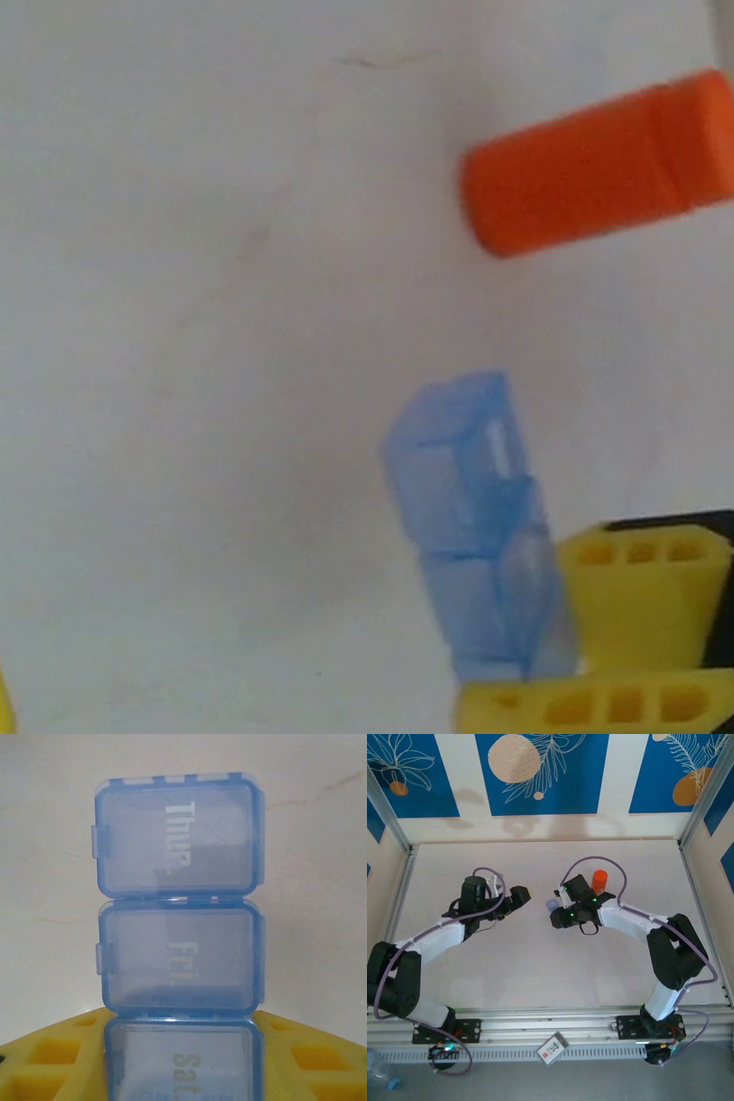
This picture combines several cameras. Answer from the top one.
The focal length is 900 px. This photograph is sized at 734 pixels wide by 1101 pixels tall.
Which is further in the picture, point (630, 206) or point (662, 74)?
point (662, 74)

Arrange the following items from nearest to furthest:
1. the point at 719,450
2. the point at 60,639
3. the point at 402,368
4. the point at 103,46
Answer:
1. the point at 60,639
2. the point at 103,46
3. the point at 402,368
4. the point at 719,450

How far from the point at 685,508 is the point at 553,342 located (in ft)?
0.53

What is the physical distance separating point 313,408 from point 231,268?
53 millimetres

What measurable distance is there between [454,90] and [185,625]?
0.830ft

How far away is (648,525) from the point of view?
0.791 feet

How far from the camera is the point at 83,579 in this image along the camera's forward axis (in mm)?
226

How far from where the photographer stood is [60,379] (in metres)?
0.23

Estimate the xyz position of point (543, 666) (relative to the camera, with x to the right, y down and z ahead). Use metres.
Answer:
(0.042, 0.071, 0.208)

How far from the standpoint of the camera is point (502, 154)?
367 mm

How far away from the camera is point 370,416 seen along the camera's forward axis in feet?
1.04

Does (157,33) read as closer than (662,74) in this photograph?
Yes

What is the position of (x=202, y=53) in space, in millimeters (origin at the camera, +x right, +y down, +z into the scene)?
(-51, -97, 281)

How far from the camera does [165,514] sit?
0.25 meters

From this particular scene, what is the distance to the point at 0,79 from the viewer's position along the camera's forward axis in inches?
9.04

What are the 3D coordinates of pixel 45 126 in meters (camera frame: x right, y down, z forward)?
(-0.083, -0.062, 0.237)

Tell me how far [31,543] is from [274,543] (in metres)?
0.08

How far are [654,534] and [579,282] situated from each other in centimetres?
23.5

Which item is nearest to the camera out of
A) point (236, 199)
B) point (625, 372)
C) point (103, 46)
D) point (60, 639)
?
point (60, 639)

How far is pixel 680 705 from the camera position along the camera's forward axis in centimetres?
18.1

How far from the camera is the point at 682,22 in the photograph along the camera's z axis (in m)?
0.64

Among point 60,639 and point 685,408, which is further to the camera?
point 685,408

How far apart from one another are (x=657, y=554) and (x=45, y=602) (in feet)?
0.50
